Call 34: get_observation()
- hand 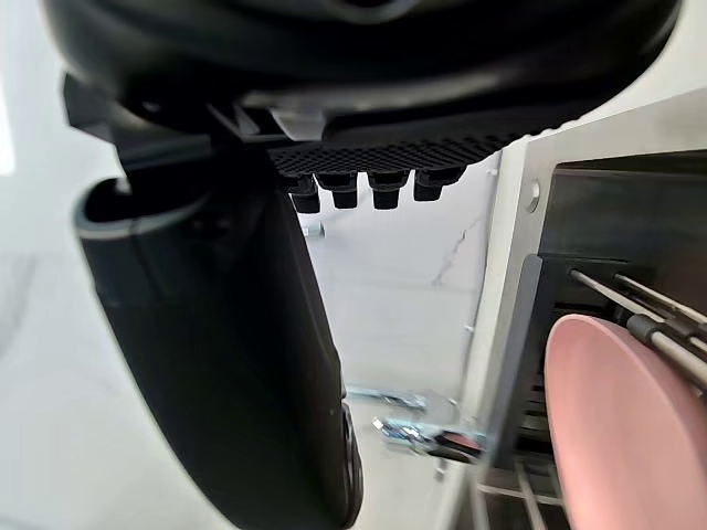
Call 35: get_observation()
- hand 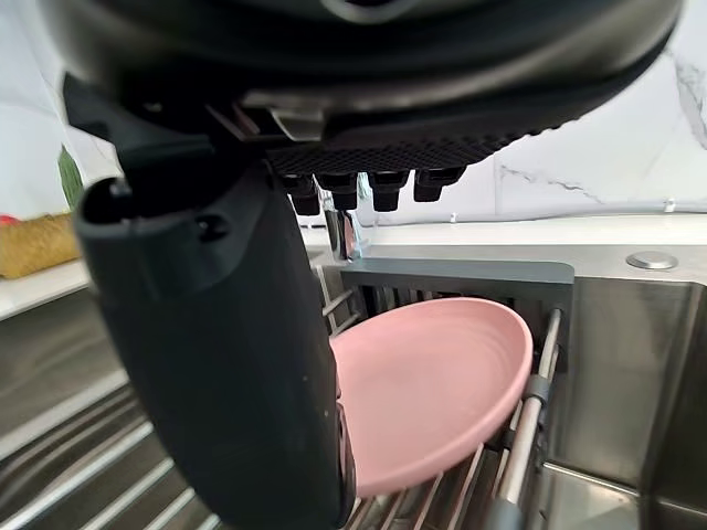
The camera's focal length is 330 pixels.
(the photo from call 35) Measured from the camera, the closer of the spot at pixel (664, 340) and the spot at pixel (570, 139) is the spot at pixel (664, 340).
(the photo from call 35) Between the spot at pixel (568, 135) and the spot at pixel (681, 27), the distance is 11.5 centimeters.
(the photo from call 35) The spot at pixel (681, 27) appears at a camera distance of 26.7 centimeters.
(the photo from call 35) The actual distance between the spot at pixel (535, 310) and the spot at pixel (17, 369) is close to 66.3 centimeters.
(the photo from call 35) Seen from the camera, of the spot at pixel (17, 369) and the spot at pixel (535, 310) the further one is the spot at pixel (17, 369).
